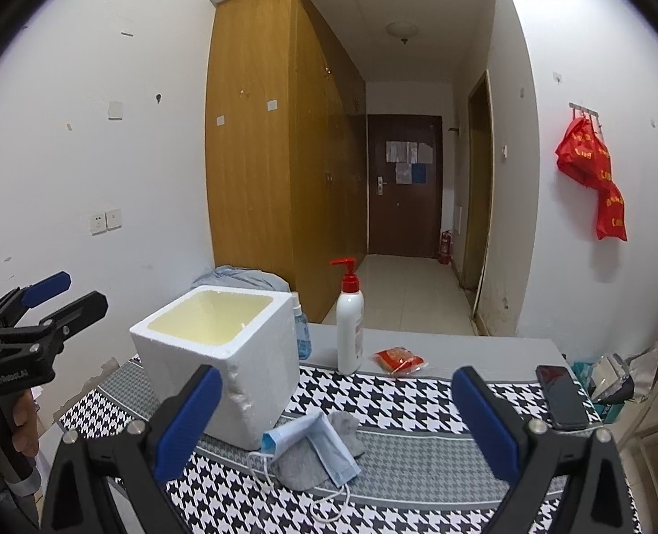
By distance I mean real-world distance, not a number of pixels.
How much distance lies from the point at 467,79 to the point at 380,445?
311.7 cm

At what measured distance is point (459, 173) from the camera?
2932mm

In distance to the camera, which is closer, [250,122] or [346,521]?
[346,521]

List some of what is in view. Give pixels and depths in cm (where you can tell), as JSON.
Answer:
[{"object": "white foam box", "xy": [227, 364], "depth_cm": 24.8}, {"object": "blue face mask", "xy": [335, 456], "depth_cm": 26.3}, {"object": "houndstooth tablecloth", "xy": [403, 405], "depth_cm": 37.4}, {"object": "wall hook", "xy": [582, 109]}]

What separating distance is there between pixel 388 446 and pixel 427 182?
3.731 meters

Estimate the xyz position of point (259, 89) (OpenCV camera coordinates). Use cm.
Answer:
(-40.3, -103.3, 132.1)

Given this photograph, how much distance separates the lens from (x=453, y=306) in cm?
234.2

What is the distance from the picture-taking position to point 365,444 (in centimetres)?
30.8

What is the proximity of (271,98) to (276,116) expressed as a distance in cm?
12.3

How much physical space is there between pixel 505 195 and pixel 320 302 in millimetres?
1536

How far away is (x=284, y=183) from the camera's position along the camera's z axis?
145.8cm

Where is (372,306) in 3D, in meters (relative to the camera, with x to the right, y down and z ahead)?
(0.386, 0.351, 2.419)

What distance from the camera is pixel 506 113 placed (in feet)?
4.186

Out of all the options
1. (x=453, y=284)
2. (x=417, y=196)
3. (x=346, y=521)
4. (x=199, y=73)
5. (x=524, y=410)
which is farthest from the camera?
(x=417, y=196)

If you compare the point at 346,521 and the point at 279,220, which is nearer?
the point at 346,521

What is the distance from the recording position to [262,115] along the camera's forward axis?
1.368 m

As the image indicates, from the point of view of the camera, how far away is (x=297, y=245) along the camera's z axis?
1630mm

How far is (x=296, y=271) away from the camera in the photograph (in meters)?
1.632
